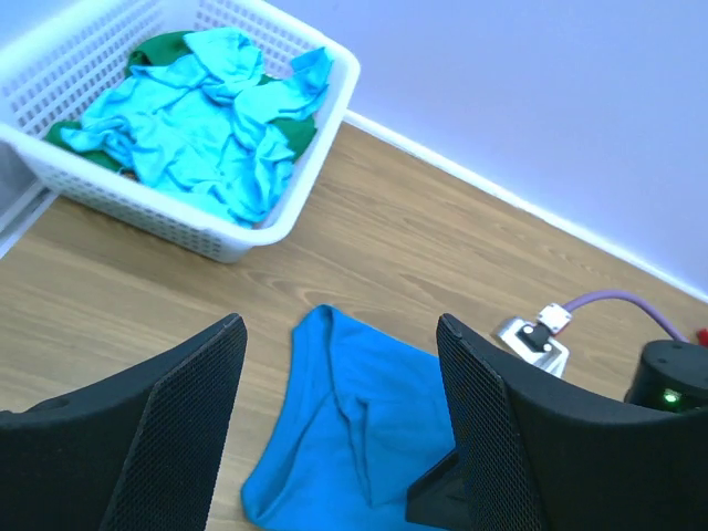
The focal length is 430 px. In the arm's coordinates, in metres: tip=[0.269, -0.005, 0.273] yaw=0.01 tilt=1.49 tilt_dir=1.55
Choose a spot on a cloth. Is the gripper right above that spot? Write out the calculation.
Cloth: at (362, 426)
Spot straight below the gripper: (223, 465)
Offset right in the picture ≈ 0.118 m
Offset up in the picture ≈ 0.042 m
Picture right, in the arm's axes = (cos(yaw), sin(yaw)) = (cos(0.01), sin(0.01)) = (1.000, 0.010)
Picture up, in the arm's axes = (-sin(yaw), cos(yaw)) = (-0.010, 1.000)
Move = offset right × picture right + offset up × picture up = 0.118 × (1.000, 0.010) + 0.042 × (-0.010, 1.000) = (0.118, 0.043) m
Target = tip + move = (0.269, -0.005) + (0.118, 0.043) = (0.387, 0.038) m
Length of the move = √(0.118² + 0.043²) = 0.126 m
Lined up (within 0.02 m)? 0.126 ≥ 0.02, so no
